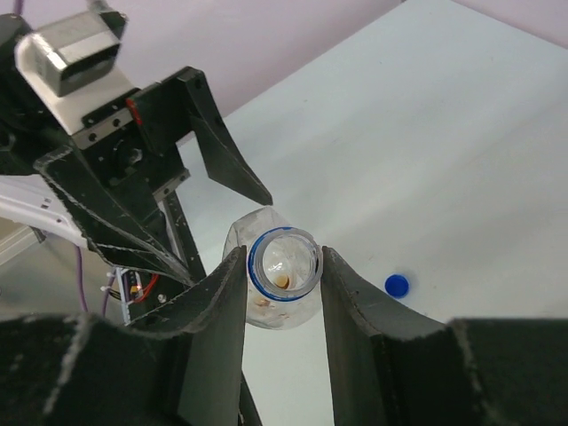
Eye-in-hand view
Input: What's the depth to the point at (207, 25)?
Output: It's about 69.8cm away.
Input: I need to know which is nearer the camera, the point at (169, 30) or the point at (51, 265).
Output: The point at (169, 30) is nearer.
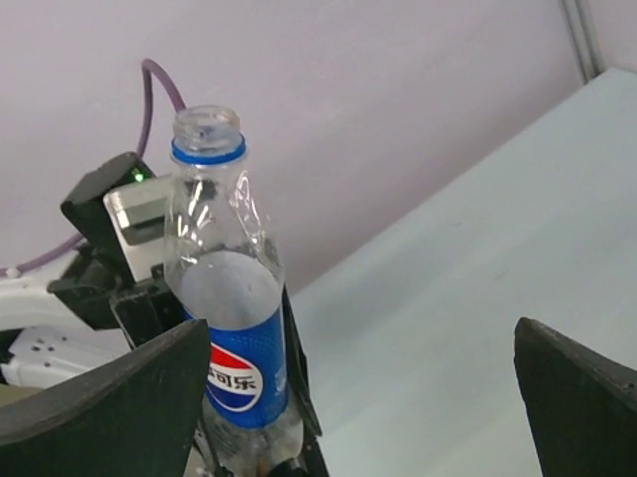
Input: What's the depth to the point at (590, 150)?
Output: It's about 74.2cm away.
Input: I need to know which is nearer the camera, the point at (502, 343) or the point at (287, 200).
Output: The point at (502, 343) is nearer.
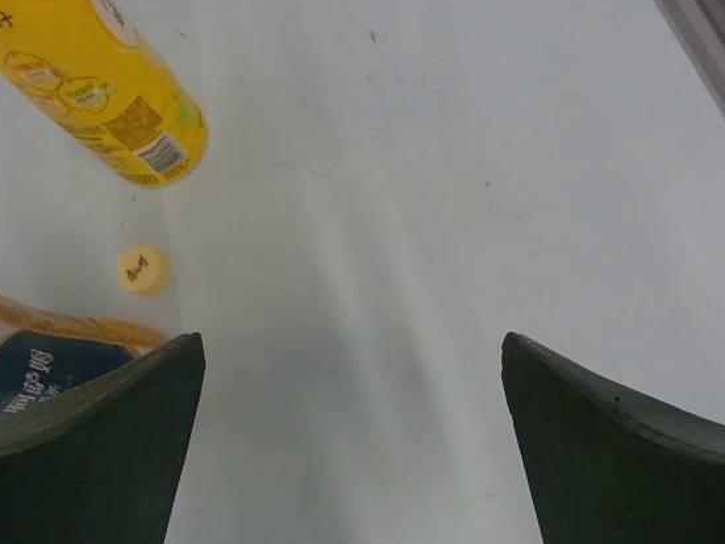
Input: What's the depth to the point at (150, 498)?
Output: It's about 11.1cm away.
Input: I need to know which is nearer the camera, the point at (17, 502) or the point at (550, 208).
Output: The point at (17, 502) is nearer.
